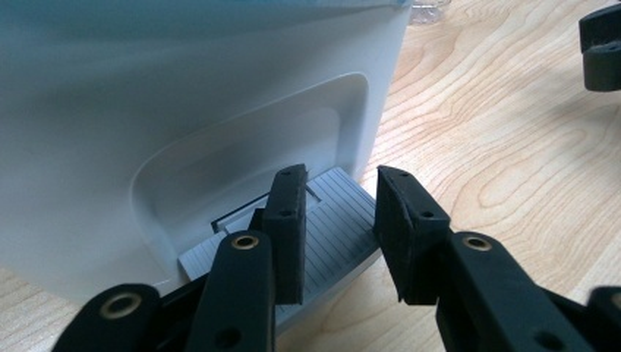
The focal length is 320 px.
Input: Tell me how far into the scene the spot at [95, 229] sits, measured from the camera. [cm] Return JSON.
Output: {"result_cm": 7.8}
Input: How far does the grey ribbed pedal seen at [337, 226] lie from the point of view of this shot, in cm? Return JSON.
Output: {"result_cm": 10.1}
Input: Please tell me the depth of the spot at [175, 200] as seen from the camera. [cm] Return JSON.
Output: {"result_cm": 8.9}
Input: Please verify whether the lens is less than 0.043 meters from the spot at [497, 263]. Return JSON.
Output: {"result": false}
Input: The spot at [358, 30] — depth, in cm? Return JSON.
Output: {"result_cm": 8.5}
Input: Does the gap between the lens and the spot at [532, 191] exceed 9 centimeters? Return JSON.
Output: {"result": true}
